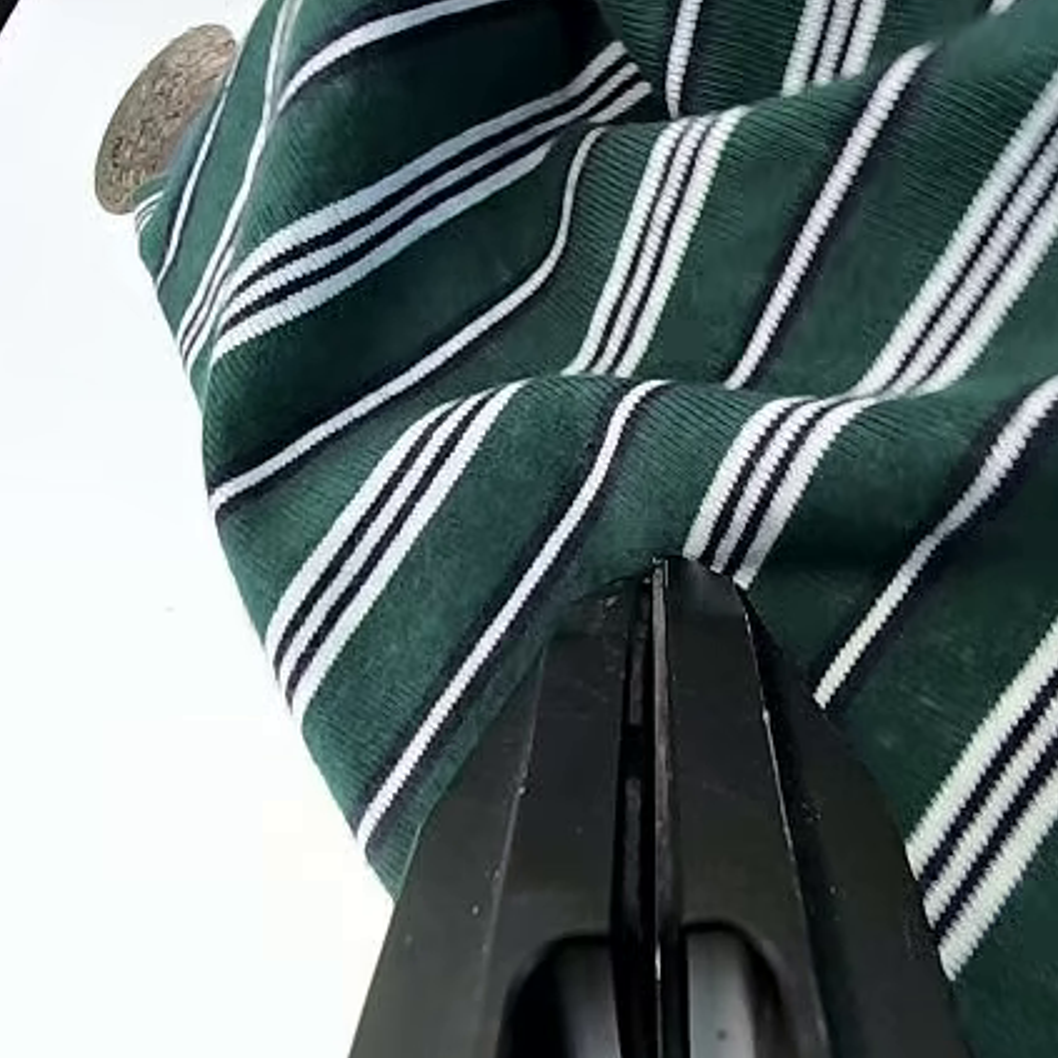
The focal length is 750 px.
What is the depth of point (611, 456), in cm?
10.0
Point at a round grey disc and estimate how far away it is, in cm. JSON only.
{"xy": [158, 113], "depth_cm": 23.7}
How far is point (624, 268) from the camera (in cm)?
12.2
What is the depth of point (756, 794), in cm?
6.0
